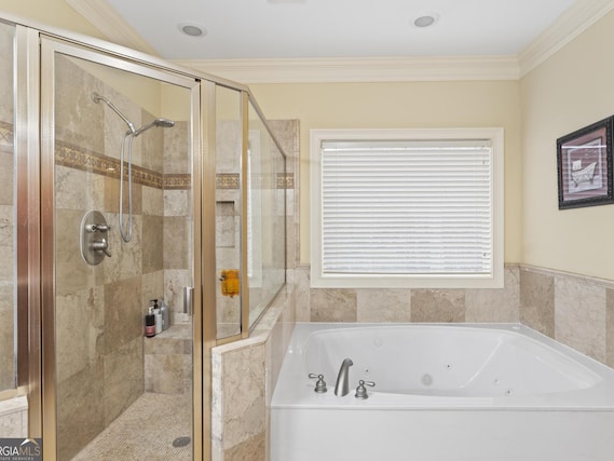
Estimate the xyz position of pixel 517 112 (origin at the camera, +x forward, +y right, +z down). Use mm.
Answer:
(2440, 1514, -844)

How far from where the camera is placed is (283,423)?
146 cm

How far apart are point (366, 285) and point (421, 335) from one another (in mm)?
501

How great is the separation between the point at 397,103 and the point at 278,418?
2.14 metres

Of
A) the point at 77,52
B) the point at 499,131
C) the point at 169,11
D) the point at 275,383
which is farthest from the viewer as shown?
the point at 499,131

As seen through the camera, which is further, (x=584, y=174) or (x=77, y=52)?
(x=584, y=174)

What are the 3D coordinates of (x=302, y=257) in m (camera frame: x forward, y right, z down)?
(2.55, -0.03, 0.20)

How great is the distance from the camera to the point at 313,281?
2.53m

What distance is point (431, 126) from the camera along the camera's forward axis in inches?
97.1

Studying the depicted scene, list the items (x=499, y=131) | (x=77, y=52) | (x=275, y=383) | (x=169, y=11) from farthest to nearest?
(x=499, y=131) → (x=169, y=11) → (x=275, y=383) → (x=77, y=52)

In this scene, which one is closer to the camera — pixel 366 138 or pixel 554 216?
pixel 554 216

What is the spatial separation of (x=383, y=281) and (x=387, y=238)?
0.32 metres

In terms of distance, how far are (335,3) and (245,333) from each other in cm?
174

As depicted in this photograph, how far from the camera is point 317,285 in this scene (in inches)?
99.8

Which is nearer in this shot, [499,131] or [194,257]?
[194,257]

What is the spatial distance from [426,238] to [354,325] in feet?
2.71

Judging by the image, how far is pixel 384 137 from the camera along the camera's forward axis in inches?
97.3

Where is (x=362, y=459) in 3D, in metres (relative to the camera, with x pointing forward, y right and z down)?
(1.42, 0.23, 0.94)

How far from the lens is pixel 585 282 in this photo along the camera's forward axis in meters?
1.81

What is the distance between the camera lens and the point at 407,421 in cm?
142

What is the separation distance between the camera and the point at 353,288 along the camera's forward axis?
252 cm

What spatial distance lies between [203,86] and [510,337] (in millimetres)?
2290

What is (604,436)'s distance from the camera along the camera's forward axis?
137 cm
